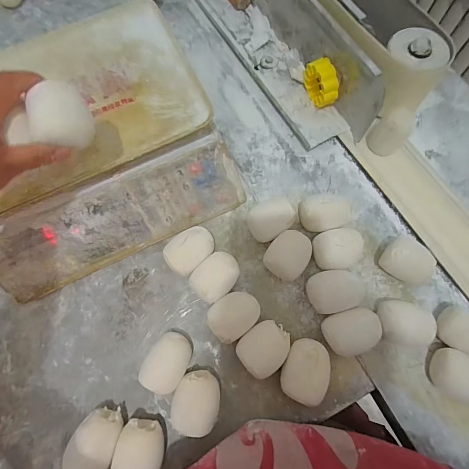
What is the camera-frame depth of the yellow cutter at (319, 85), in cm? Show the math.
Edges: (321, 57), (321, 108)
True span across the line of sight ≈ 7.5 cm
Apparent span = 108 − 57 = 51 px
Focal length ≈ 310 px
Depth = focal length × true span ÷ apparent span = 310 × 7.5 ÷ 51 = 45.6 cm
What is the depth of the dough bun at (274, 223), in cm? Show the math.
Edges: (250, 232), (291, 203)
True span across the line of sight ≈ 6.7 cm
Apparent span = √((291 − 250)² + (232 − 203)²) = 50 px
Depth = focal length × true span ÷ apparent span = 310 × 6.7 ÷ 50 = 41.5 cm
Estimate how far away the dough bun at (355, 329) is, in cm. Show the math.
Edges: (325, 339), (380, 322)
True span across the line of sight ≈ 7.1 cm
Apparent span = √((380 − 325)² + (339 − 322)²) = 58 px
Depth = focal length × true span ÷ apparent span = 310 × 7.1 ÷ 58 = 37.9 cm
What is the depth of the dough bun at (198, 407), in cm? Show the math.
Edges: (195, 370), (195, 438)
True span across the line of sight ≈ 7.8 cm
Apparent span = 438 − 370 = 68 px
Depth = focal length × true span ÷ apparent span = 310 × 7.8 ÷ 68 = 35.6 cm
